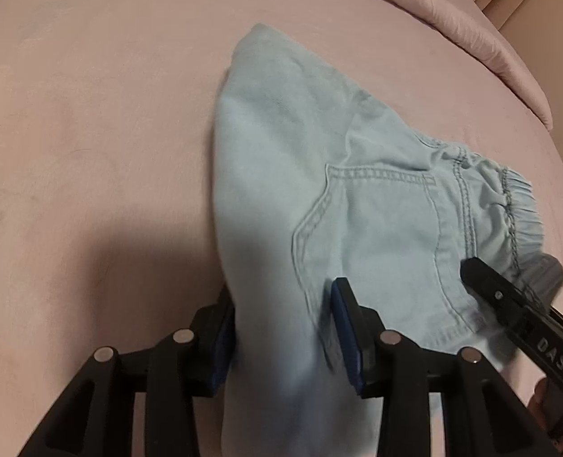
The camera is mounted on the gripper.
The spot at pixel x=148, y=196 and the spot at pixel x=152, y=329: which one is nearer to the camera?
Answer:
the spot at pixel x=152, y=329
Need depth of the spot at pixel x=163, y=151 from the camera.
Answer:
0.138 m
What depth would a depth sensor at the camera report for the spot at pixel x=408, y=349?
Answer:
0.068 m
